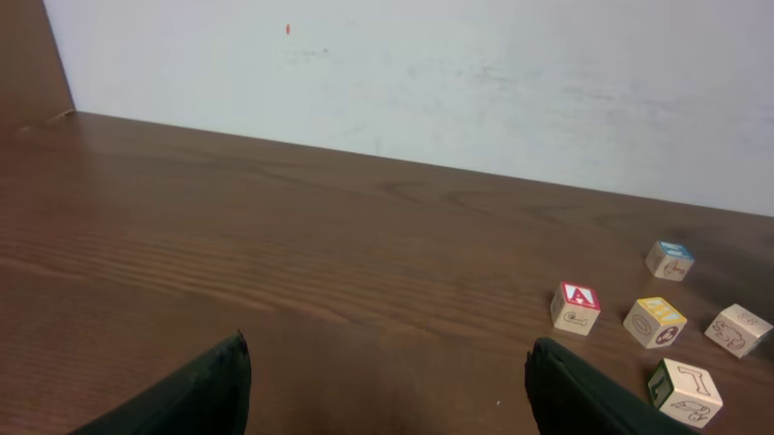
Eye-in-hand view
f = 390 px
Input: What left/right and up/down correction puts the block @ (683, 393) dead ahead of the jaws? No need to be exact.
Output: right 200 millimetres and down 150 millimetres
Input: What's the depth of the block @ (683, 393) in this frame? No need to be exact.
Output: approximately 263 millimetres
